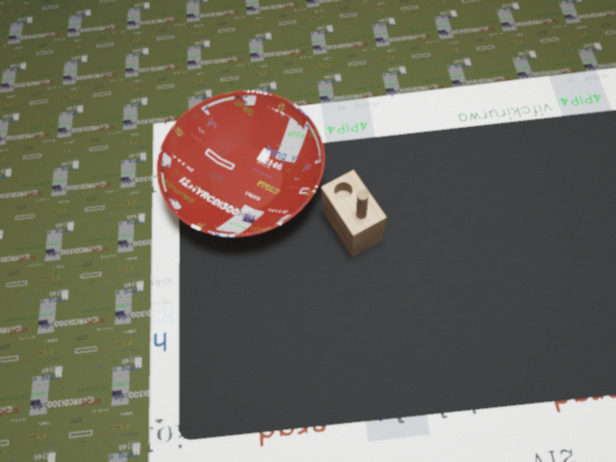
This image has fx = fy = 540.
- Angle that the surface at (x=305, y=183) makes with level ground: 42°
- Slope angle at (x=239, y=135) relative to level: 35°
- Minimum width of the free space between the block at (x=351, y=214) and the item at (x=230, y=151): 0.006 m
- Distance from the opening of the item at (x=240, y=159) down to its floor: 0.041 m
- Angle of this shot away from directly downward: 24°
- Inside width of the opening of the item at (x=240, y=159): 0.172 m
